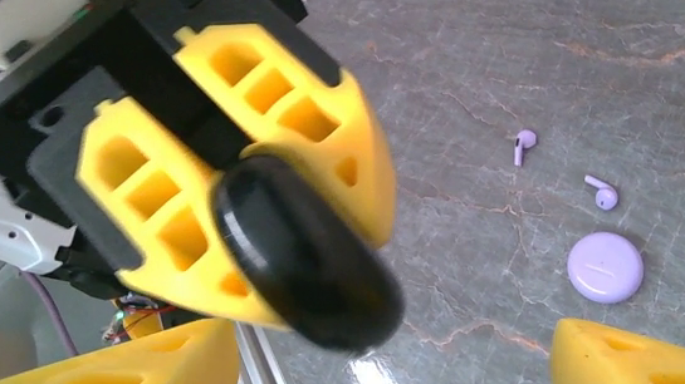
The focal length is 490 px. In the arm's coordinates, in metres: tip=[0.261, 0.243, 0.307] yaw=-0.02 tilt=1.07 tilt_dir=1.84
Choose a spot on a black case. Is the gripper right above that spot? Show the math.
Black case: at (306, 261)
Going straight down, the gripper lands at: (394, 341)
Offset right in the image ≈ -0.005 m
Offset up in the image ≈ 0.010 m
Image right, in the arm's axes = (cos(yaw), sin(yaw)) = (cos(-0.02), sin(-0.02)) = (1.000, -0.020)
Image up, in the arm's axes = (-sin(yaw), cos(yaw)) = (0.020, 1.000)
Move = offset right × image right + offset up × image up = -0.005 × (1.000, -0.020) + 0.010 × (0.020, 1.000) = (-0.005, 0.010) m
New position = tip + move = (0.261, 0.243) + (-0.005, 0.010) = (0.256, 0.253) m
Distance to move = √((-0.005)² + 0.010²) = 0.011 m
Lined up (within 0.02 m)? 0.011 < 0.02, so yes
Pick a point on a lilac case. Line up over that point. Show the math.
Lilac case: at (605, 266)
Going straight down, the gripper lands at: (394, 341)
Offset right in the image ≈ 0.023 m
Offset up in the image ≈ 0.091 m
Image right, in the arm's axes = (cos(yaw), sin(yaw)) = (cos(-0.02), sin(-0.02)) = (1.000, -0.020)
Image up, in the arm's axes = (-sin(yaw), cos(yaw)) = (0.020, 1.000)
Move = offset right × image right + offset up × image up = 0.023 × (1.000, -0.020) + 0.091 × (0.020, 1.000) = (0.025, 0.091) m
New position = tip + move = (0.261, 0.243) + (0.025, 0.091) = (0.286, 0.334) m
Distance to move = √(0.025² + 0.091²) = 0.094 m
Already lined up (within 0.02 m)? 0.094 ≥ 0.02, so no
